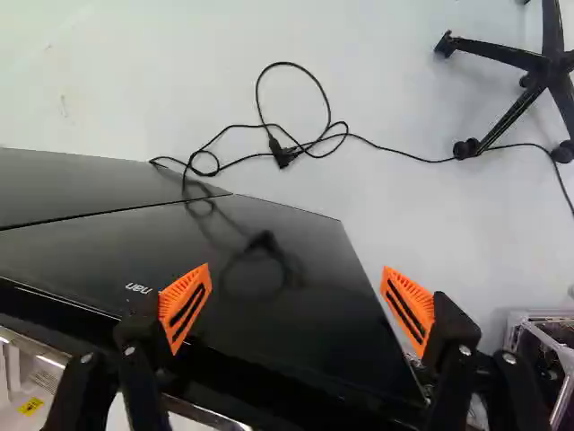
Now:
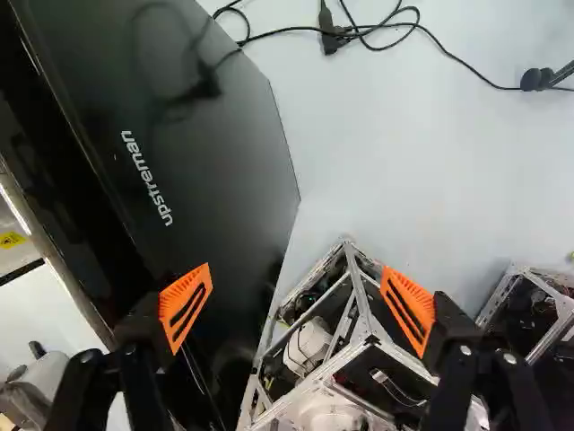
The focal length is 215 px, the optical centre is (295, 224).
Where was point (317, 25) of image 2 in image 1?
[268, 151]
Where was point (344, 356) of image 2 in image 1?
out of view
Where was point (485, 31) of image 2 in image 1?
[407, 124]
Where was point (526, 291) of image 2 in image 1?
[533, 342]
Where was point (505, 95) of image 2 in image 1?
[441, 167]
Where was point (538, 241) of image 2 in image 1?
[531, 283]
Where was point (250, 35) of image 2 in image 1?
[220, 166]
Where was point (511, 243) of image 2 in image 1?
[504, 291]
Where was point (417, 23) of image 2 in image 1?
[347, 132]
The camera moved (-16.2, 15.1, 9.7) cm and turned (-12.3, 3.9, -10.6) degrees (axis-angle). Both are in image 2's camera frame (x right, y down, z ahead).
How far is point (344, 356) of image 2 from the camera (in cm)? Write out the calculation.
In image 1: out of view, so can't triangulate
Depth ≈ 46.3 cm
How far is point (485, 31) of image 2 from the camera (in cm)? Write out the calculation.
In image 1: (407, 124)
Lens distortion: too large to triangulate
Depth ≈ 66.0 cm
